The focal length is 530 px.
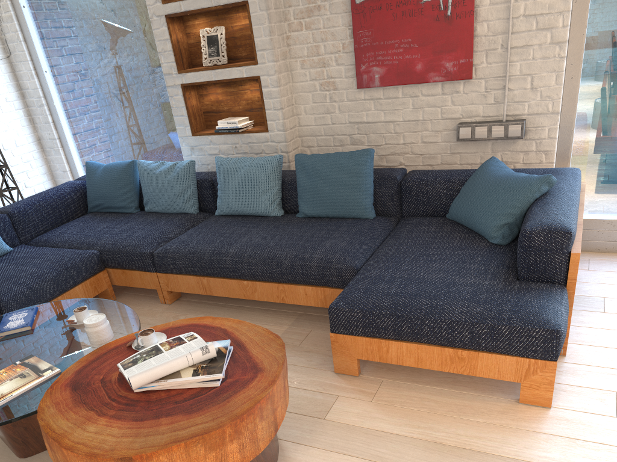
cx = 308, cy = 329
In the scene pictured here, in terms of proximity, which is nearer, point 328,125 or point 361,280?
point 361,280

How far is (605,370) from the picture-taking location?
2394 mm

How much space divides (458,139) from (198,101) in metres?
2.02

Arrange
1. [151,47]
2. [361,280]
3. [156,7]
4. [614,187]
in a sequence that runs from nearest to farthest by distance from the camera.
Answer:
[361,280]
[614,187]
[156,7]
[151,47]

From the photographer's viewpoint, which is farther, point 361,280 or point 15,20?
point 15,20

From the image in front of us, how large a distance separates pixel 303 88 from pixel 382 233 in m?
1.32

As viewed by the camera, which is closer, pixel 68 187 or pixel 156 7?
pixel 156 7

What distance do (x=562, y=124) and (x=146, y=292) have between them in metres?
2.94

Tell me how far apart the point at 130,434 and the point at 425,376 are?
1.40 m

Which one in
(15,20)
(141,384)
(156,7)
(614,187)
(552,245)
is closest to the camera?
(141,384)

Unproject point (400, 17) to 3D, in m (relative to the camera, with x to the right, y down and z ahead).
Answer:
(0.56, -1.89, 3.18)

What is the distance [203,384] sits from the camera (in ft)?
6.20

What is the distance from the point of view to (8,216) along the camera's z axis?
3.80 metres

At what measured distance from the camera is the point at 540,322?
2086mm

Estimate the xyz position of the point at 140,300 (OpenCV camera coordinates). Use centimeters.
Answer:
(-118, -20, 371)

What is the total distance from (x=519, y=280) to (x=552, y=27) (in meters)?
1.57

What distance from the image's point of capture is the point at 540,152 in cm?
326

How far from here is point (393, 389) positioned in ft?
8.10

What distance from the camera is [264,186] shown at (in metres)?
3.52

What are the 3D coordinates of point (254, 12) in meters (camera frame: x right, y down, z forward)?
(-0.35, -2.05, 3.39)

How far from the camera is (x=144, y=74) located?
4.29 meters

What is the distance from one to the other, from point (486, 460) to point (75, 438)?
1487 mm

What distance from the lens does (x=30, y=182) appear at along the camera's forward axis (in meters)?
4.99
